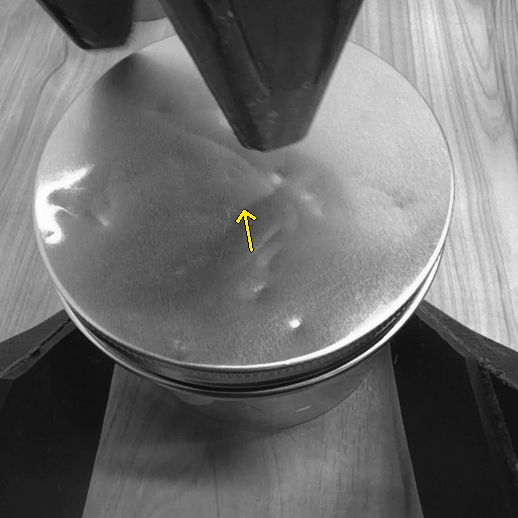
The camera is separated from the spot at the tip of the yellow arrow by 9.4 cm.
